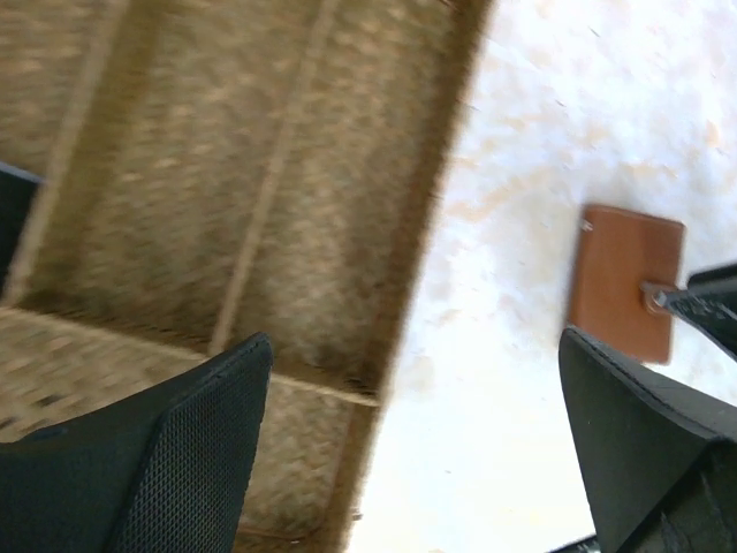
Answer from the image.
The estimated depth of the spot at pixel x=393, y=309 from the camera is 27.5 cm.
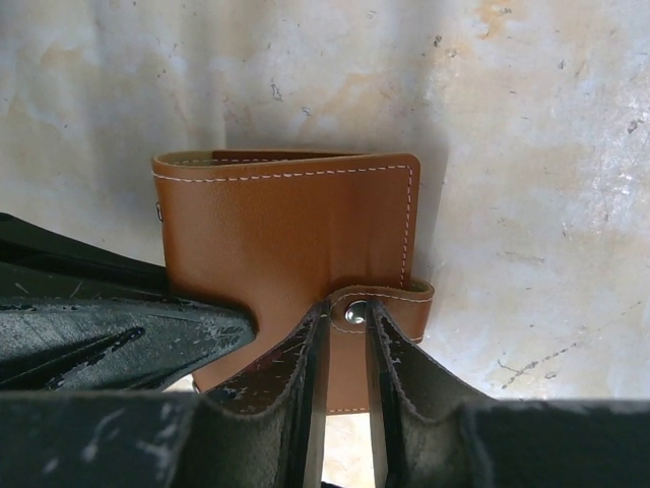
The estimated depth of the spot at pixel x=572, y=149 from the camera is 12.4 cm.
